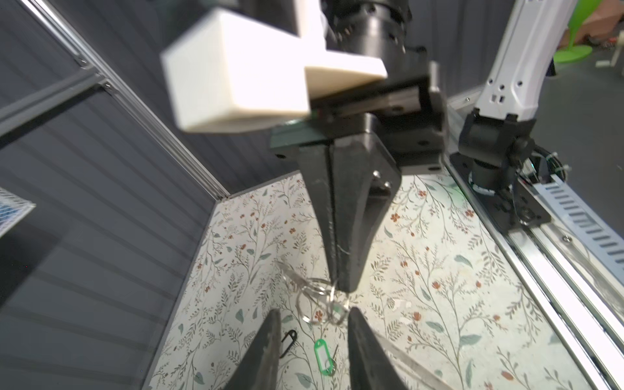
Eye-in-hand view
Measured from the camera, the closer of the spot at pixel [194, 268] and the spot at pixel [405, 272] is the spot at pixel [405, 272].
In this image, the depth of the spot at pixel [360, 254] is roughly 12.9 cm.
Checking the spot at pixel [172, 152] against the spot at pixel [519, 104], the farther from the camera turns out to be the spot at pixel [172, 152].
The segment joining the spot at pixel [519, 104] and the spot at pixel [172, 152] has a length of 84.0 cm.
